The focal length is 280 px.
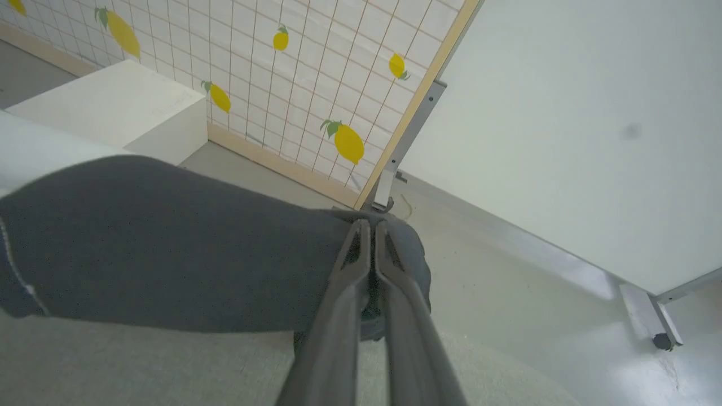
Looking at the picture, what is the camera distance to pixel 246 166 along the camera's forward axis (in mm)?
782

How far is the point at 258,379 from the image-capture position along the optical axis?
18.6cm

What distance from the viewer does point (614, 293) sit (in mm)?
1018

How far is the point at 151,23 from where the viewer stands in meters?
0.590

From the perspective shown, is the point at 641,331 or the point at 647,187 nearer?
the point at 647,187

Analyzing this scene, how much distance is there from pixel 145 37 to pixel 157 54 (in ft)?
0.132

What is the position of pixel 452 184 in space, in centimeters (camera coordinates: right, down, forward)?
(29.1, -5.8, 88.8)

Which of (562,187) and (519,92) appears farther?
(562,187)

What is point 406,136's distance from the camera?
0.787 m

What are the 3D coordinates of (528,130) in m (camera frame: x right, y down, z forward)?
(0.435, -0.188, 0.718)

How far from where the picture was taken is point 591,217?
838 mm

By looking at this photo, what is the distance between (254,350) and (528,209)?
921 millimetres

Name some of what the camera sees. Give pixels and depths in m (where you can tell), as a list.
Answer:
- shirt (169,242)
- lemon-print screen (294,73): 0.589 m
- white box (113,107): 0.559 m

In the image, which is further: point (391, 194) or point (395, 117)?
point (391, 194)

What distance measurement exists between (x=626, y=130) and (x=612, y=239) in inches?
15.83

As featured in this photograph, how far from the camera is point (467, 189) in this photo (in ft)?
2.910

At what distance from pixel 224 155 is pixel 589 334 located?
1.247 m

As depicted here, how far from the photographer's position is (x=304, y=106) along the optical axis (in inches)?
24.95
